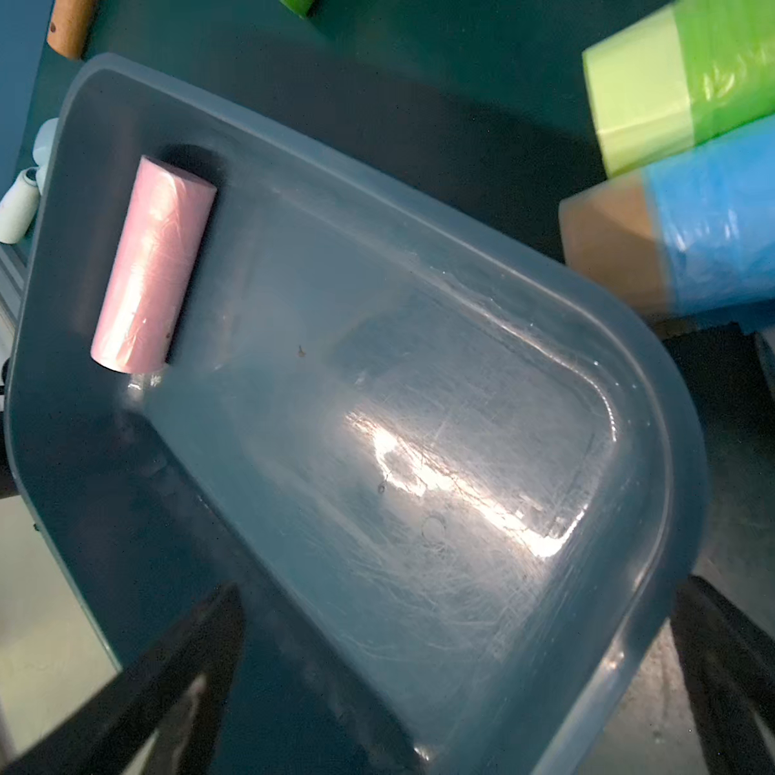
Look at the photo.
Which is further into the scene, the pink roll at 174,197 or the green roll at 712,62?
That would be the pink roll.
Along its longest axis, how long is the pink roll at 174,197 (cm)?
Estimated 12.8 centimeters.
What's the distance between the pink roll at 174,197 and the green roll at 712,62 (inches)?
I'd say 10.6 inches.
